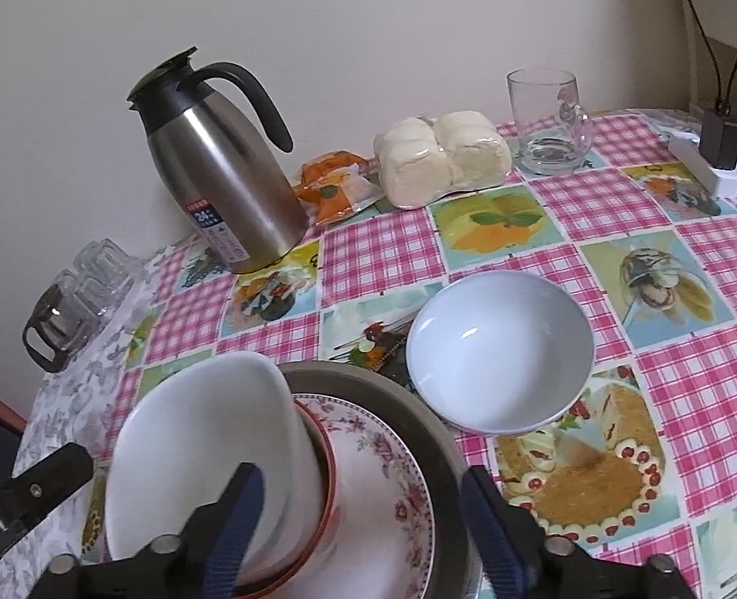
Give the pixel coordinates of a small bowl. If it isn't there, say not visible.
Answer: (500, 354)
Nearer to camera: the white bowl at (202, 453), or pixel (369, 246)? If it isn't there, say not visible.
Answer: white bowl at (202, 453)
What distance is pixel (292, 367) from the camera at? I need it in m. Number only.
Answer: 0.247
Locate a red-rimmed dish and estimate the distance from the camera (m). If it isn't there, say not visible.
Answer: (326, 472), 0.152 metres
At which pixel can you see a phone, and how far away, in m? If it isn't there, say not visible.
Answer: not visible
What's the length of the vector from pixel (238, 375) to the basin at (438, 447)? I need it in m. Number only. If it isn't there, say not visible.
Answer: 0.106
